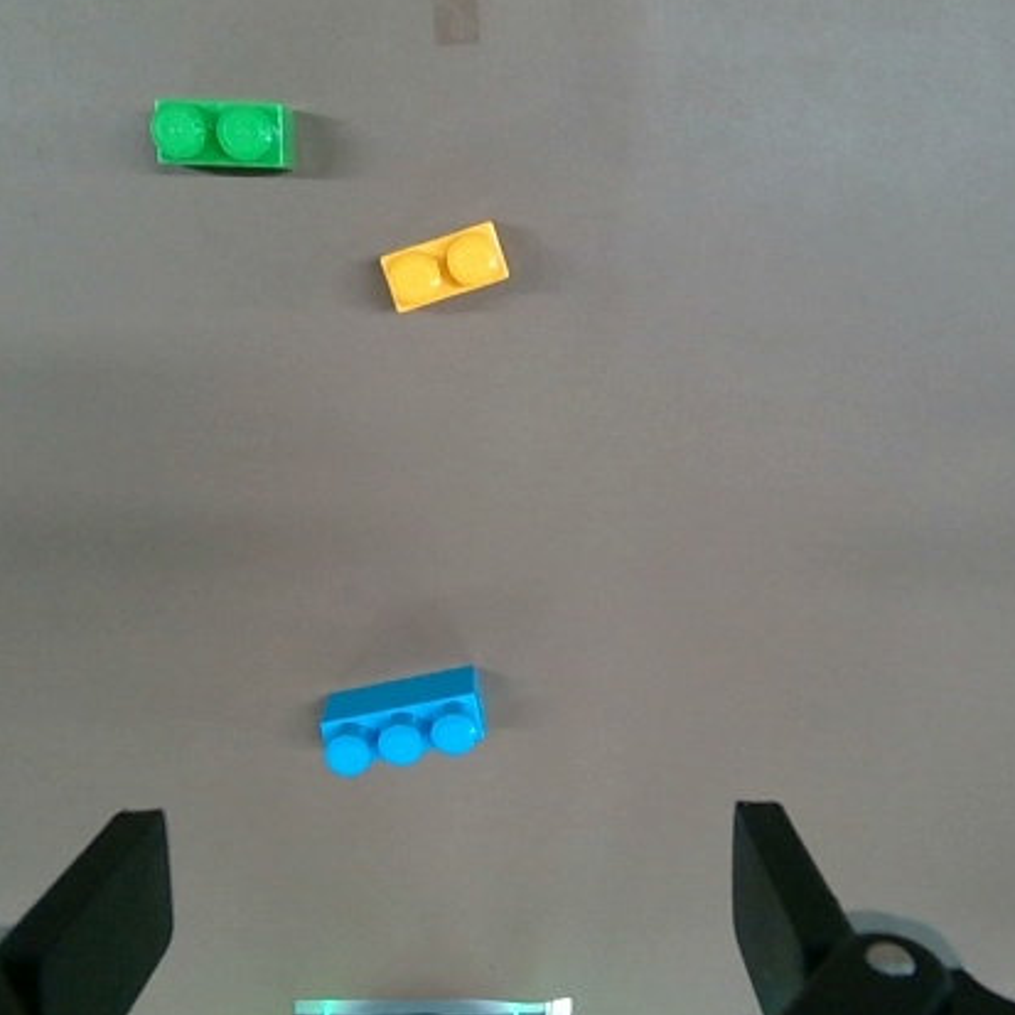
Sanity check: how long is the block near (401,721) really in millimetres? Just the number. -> 96
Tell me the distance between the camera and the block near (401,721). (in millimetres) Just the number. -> 557
